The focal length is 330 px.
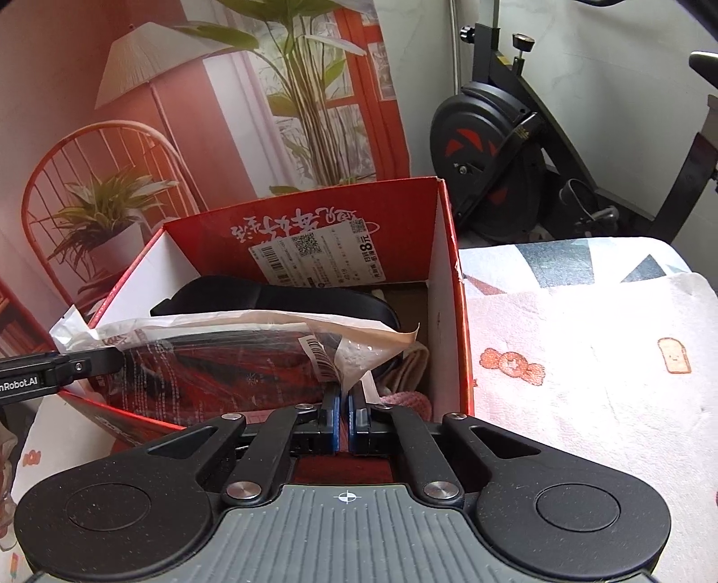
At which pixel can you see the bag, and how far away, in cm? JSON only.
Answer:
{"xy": [225, 368], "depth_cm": 16.1}

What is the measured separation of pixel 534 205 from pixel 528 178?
82 mm

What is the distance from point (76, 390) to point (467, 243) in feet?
3.705

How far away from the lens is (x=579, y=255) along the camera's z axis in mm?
335

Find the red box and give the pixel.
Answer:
[444, 314]

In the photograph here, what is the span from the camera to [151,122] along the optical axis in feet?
1.619

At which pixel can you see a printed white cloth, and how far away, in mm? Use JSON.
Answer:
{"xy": [584, 359], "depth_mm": 246}

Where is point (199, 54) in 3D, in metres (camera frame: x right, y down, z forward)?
(-0.271, -0.489, 0.447)

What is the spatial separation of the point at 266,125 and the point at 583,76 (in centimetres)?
88.7

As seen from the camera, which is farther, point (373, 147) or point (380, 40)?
point (373, 147)

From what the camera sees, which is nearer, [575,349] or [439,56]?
[575,349]

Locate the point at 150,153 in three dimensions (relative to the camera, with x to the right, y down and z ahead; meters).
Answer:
(-0.386, -0.319, 0.533)

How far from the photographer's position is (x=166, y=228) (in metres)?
0.340

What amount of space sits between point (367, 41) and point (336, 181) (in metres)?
0.352

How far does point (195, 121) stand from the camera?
21.10 inches

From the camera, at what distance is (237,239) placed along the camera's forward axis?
338 mm

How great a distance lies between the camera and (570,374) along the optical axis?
0.242 meters

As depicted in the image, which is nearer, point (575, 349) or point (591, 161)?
point (575, 349)

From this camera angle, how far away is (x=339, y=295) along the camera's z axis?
0.295m

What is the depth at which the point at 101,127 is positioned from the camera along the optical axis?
0.443m
